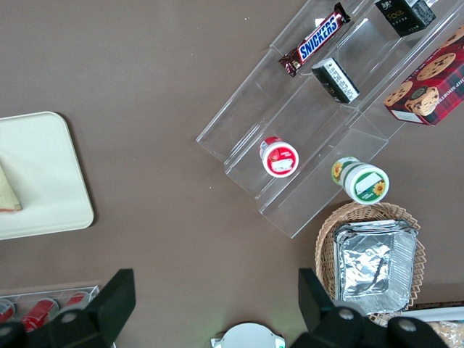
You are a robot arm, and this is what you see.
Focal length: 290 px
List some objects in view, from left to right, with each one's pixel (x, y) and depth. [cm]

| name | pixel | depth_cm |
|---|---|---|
| clear plastic display stand | [270, 101] | 58.1 |
| white red-lidded cup | [279, 159] | 40.4 |
| chocolate bar | [293, 60] | 48.4 |
| chocolate bar | [331, 75] | 40.7 |
| wicker basket | [353, 212] | 64.1 |
| silver foil package | [374, 261] | 61.7 |

